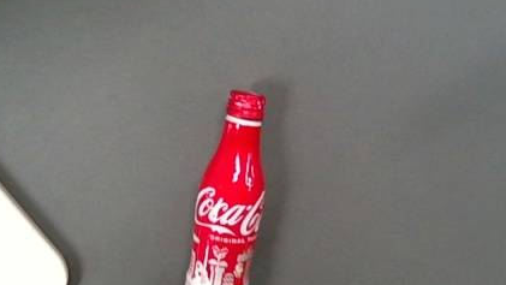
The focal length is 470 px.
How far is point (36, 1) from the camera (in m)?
0.342
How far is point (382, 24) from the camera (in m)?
0.348
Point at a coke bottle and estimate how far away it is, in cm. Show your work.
Position in the image: (230, 195)
Edges: (196, 203), (260, 215)
Size in the image = √((260 - 196)² + (215 - 203)²) = 65 px
Actual size ≈ 4.8 cm
Distance = focal length · actual size / size in the image = 470 · 4.8 / 65 = 34.7 cm
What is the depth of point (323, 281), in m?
0.412
